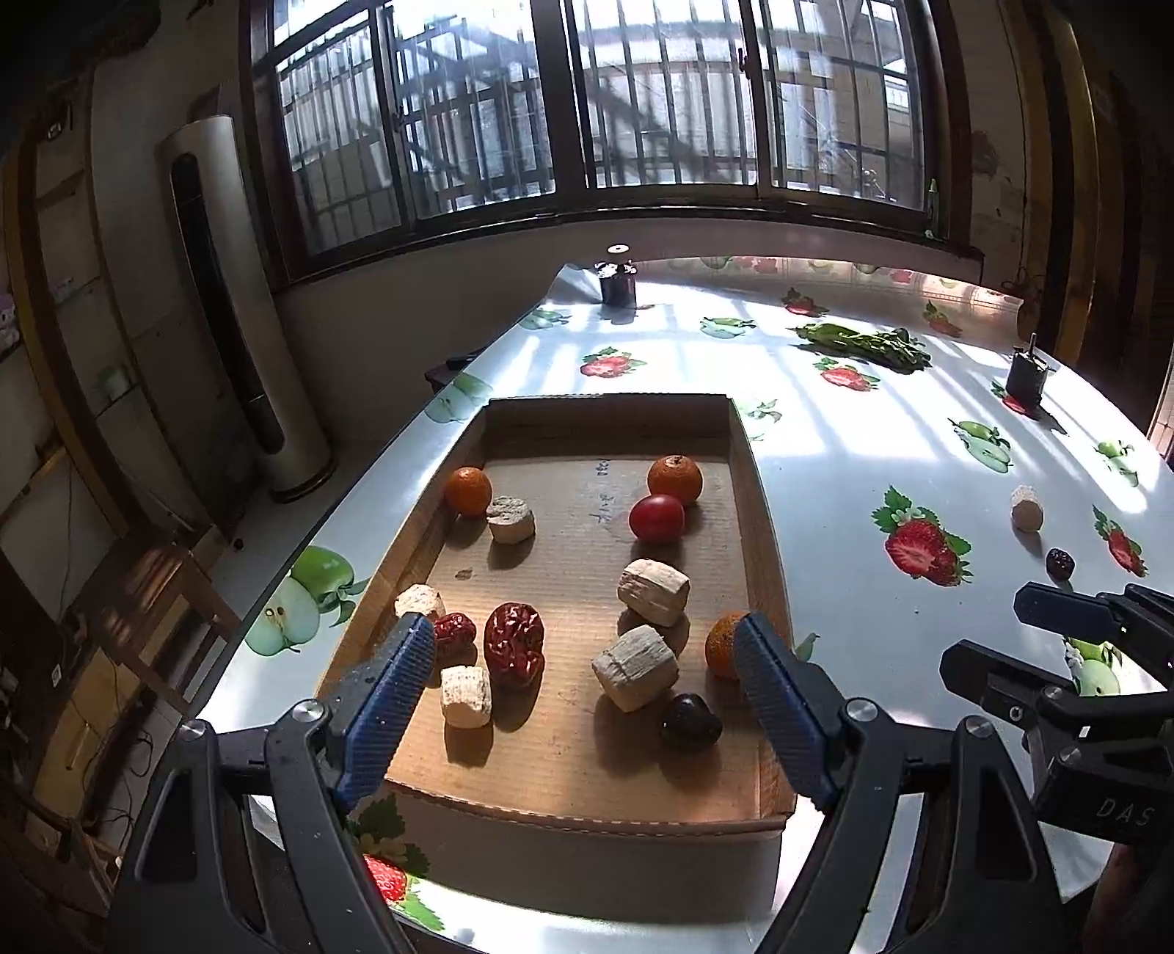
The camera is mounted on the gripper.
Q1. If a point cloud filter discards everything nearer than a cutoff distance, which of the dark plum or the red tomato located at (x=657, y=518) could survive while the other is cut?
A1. the red tomato

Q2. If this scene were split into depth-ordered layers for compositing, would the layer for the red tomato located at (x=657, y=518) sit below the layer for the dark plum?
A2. yes

